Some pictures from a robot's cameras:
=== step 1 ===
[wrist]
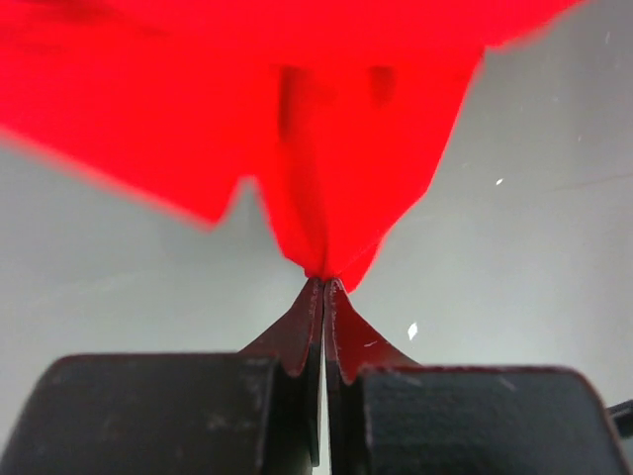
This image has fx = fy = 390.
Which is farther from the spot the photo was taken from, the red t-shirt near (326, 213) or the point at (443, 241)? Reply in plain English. Ranking the red t-shirt near (326, 213) and the point at (443, 241) by depth, the farther comes out as the point at (443, 241).
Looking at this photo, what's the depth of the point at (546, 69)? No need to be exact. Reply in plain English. The estimated depth of the point at (546, 69) from the camera is 7 inches.
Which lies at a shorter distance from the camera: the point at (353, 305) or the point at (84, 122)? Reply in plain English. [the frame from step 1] For the point at (353, 305) versus the point at (84, 122), closer to the camera is the point at (84, 122).
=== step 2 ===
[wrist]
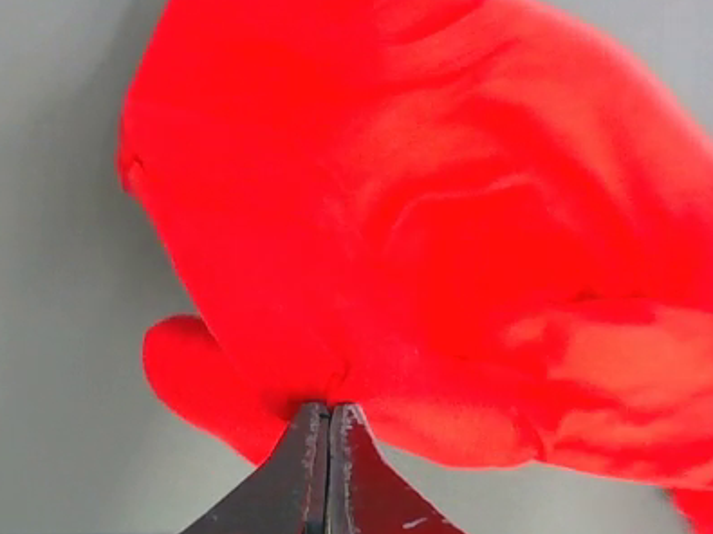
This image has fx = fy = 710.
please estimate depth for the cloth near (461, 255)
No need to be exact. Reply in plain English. Seen from the camera, the cloth near (461, 255) lies at a depth of 16 inches.
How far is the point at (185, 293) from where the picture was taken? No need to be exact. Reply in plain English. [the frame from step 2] The point at (185, 293) appears at a camera distance of 14 inches.
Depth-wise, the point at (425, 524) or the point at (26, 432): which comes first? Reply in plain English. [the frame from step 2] Depth-wise, of the point at (425, 524) and the point at (26, 432), the nearer is the point at (425, 524).
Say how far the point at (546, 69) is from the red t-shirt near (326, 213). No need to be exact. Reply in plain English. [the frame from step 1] Measured point to point, the point at (546, 69) and the red t-shirt near (326, 213) are 5 inches apart.
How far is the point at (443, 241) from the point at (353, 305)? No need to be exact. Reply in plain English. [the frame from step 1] The direct distance between the point at (443, 241) and the point at (353, 305) works out to 2 inches.
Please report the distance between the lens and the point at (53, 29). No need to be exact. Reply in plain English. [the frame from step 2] The point at (53, 29) appears at a camera distance of 14 inches.
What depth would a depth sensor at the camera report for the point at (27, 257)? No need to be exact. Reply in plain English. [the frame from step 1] The estimated depth of the point at (27, 257) from the camera is 6 inches.
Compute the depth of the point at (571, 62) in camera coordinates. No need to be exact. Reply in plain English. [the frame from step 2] The range from the camera to the point at (571, 62) is 17 inches.
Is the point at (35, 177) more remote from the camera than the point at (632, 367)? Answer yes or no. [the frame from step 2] No.
